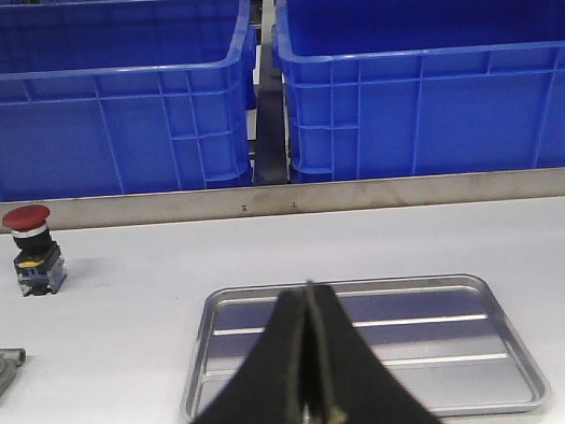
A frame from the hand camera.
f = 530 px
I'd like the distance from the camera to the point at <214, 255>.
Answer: 54 cm
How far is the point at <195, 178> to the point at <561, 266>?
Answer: 38 cm
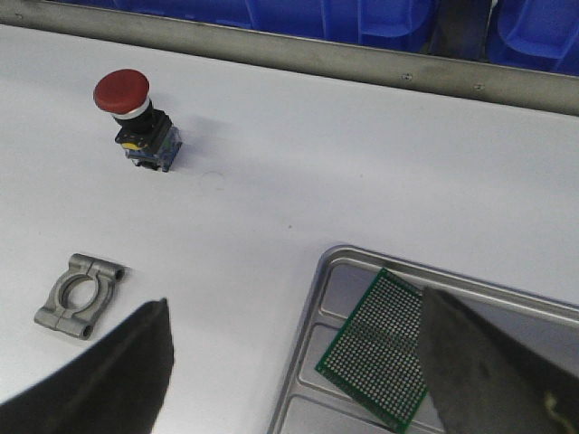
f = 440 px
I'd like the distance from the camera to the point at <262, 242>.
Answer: 32 cm
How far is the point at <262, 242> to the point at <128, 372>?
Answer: 23 cm
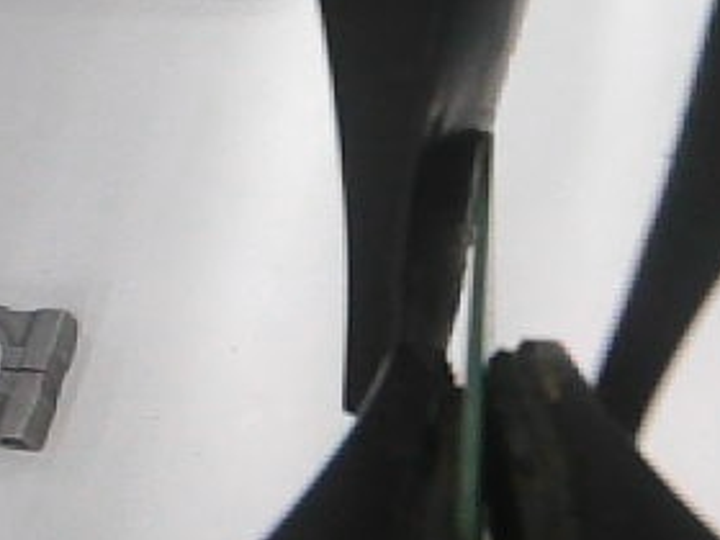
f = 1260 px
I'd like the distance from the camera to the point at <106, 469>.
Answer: 35 cm
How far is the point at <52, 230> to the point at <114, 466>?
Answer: 8 cm
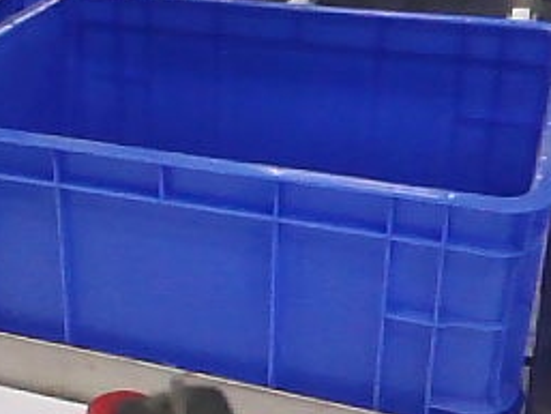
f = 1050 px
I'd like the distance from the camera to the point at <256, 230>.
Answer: 61 cm
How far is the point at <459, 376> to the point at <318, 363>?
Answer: 8 cm
